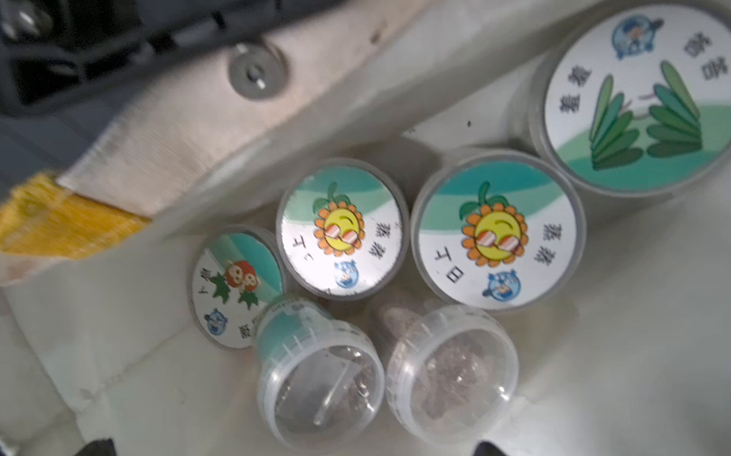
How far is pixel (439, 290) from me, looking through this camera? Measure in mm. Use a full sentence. Pixel (439, 290) appears at a camera distance of 211 mm.
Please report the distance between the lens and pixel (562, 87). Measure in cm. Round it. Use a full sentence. The camera is separated from pixel (562, 87) by 20 cm.
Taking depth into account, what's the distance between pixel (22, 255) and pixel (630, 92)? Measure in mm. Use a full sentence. In the real scene, pixel (22, 255) and pixel (630, 92) are separated by 244 mm, point to point.
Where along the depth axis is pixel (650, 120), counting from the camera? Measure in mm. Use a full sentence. Pixel (650, 120) lies at roughly 194 mm from the camera.
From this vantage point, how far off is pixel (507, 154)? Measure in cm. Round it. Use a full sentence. From where the picture was taken, pixel (507, 154) is about 20 cm away.
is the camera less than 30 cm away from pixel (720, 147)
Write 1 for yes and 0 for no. 1
